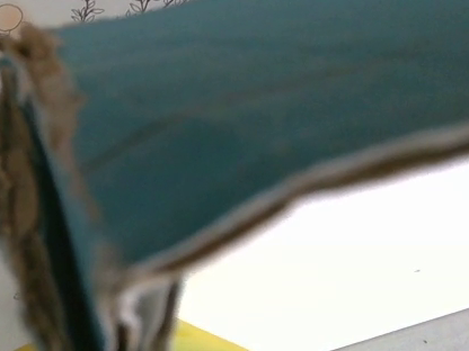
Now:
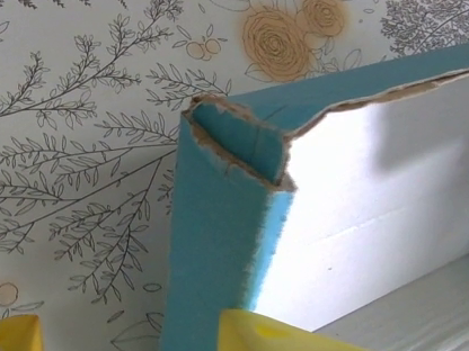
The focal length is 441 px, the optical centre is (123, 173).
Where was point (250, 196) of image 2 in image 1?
moved
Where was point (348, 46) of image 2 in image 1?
out of view
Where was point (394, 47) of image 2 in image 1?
out of view
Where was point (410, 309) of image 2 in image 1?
out of view
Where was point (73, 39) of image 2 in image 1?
out of view
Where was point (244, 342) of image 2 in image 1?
on the gripper
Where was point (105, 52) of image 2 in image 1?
out of view
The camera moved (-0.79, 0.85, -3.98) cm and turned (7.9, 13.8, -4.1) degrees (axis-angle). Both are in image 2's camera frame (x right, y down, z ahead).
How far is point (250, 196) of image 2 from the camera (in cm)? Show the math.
Same point in image 1: it moved, so can't triangulate
Depth by eye: about 8.0 cm
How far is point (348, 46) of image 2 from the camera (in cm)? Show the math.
Same point in image 1: out of view, so can't triangulate
Depth by eye: about 24.5 cm
